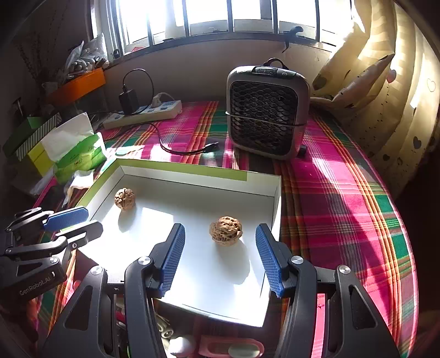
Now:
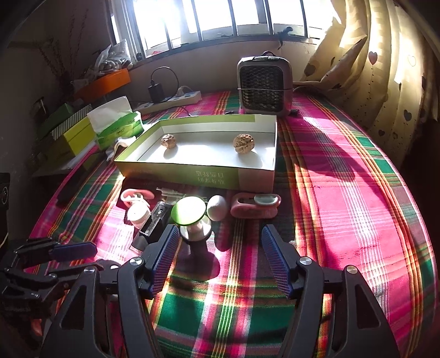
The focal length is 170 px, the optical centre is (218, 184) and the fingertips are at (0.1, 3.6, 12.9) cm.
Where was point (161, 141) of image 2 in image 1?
[115, 199]
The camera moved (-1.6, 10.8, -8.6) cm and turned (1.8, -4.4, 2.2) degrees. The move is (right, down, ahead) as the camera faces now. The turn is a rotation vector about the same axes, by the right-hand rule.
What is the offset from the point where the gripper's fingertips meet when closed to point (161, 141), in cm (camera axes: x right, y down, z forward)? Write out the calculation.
In image 1: (115, 199)
Lens distortion: too large to triangulate
Estimated depth ≈ 28.5 cm
Right of the camera ≈ -10.2 cm
Down from the camera ≈ -7.8 cm
From the fingertips = (right, down, depth) - fingertips = (-10.2, -7.8, 28.5) - (0.1, 3.6, 12.9) = (-10.3, -11.4, 15.6) cm
Would closing now pinch that exact spot? no
